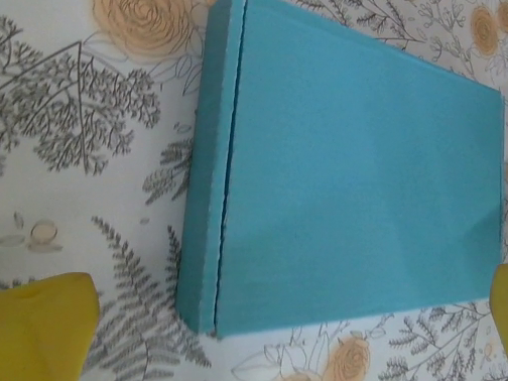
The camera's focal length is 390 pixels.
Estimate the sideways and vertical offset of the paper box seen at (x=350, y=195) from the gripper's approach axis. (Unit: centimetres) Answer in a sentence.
It's 2.7 cm right and 2.5 cm down.
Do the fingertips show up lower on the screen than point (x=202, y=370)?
No.
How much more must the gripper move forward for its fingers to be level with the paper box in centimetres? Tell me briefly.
Roughly 7.8 cm.
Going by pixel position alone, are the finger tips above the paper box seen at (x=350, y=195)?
No.
